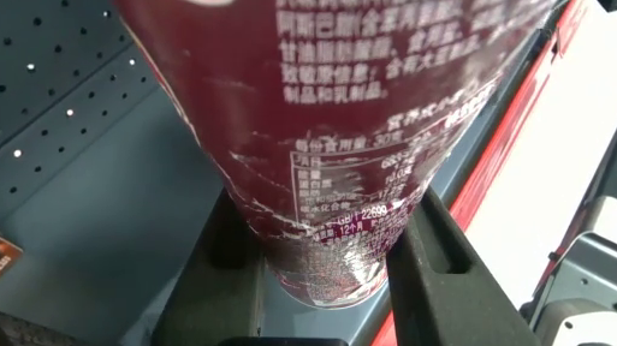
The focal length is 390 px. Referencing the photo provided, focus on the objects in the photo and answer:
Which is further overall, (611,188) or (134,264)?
(611,188)

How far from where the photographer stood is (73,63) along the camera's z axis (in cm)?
30.2

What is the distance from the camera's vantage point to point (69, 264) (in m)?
0.281

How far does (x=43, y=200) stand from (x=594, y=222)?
50.3 centimetres

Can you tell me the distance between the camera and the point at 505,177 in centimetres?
39.5

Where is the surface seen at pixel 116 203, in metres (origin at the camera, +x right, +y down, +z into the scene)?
(-0.157, 0.025, 0.310)

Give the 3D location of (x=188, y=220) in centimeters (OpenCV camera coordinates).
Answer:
(-9.4, 3.7, 30.1)

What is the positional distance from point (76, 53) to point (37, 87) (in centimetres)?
3.9

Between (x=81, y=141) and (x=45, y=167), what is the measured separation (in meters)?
0.036

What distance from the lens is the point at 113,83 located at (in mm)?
339

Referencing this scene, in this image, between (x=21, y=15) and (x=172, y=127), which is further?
(x=172, y=127)

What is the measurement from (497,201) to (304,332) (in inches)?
9.36

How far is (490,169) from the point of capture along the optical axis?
0.358 meters

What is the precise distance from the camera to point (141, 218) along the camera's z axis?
30.3 centimetres

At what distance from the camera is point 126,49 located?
338 mm

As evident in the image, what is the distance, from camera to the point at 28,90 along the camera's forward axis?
281 mm

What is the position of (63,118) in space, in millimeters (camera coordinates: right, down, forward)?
(-202, -45, 312)

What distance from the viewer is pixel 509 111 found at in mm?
368

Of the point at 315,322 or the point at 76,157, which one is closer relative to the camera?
the point at 315,322

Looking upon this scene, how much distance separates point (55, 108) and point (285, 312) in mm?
240

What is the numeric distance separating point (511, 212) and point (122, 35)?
39.1 centimetres
